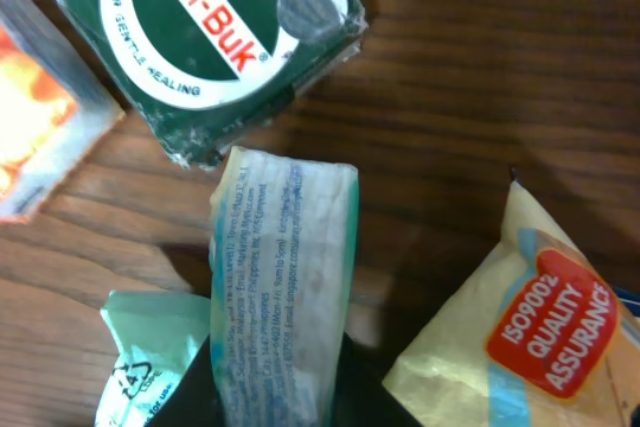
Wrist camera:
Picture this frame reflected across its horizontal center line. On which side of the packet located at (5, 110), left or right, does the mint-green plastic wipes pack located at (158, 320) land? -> right
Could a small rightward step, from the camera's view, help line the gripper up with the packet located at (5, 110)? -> no
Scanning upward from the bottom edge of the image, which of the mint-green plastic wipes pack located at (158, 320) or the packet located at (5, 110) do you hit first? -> the mint-green plastic wipes pack
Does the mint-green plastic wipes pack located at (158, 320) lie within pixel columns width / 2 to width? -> no
